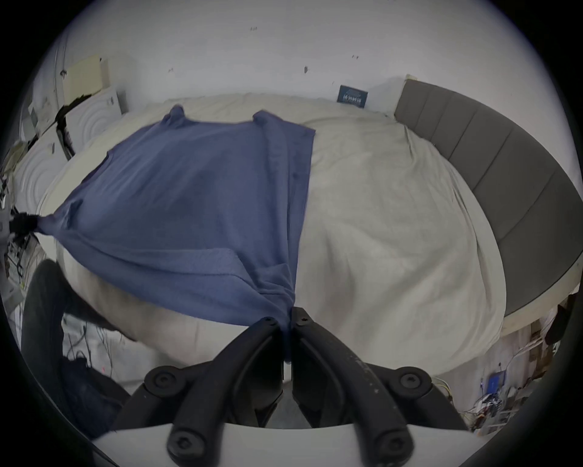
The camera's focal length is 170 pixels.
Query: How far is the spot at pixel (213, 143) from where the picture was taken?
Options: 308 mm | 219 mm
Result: 308 mm
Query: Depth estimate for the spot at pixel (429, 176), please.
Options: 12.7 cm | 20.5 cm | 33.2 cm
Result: 33.2 cm
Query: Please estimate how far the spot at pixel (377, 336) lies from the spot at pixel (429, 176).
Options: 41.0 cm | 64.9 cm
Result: 41.0 cm
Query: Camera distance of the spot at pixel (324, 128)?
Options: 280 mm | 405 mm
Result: 405 mm
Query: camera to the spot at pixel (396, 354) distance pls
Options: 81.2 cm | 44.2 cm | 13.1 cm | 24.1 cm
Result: 13.1 cm
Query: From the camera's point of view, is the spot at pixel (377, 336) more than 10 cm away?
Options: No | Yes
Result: Yes
